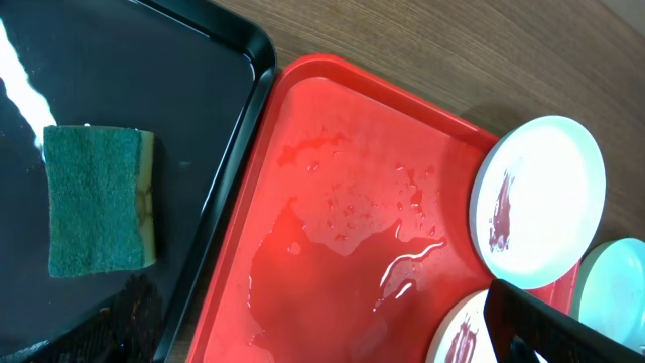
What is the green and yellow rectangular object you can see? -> a sponge
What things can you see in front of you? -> sponge, two trays, plates, spilled liquid
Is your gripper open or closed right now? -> My gripper is open.
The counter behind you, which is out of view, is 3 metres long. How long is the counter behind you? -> The counter behind me is 3 metres long.
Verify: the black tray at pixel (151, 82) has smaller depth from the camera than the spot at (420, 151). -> Yes
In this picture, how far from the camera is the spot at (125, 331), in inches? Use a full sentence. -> The distance from the camera to the spot at (125, 331) comes out to 3.2 inches.
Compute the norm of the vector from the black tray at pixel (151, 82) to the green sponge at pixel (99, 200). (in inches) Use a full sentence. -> The distance of the black tray at pixel (151, 82) from the green sponge at pixel (99, 200) is about 3.5 inches.
